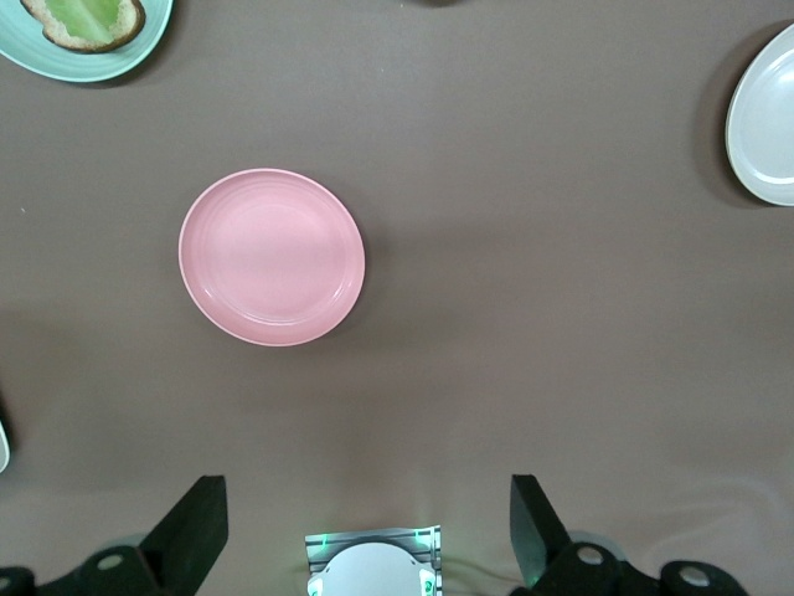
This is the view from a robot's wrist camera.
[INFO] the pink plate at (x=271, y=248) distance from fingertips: 0.416 m
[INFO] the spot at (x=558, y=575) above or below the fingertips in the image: below
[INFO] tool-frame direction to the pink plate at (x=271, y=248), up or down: up
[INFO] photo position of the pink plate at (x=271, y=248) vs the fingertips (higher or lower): higher
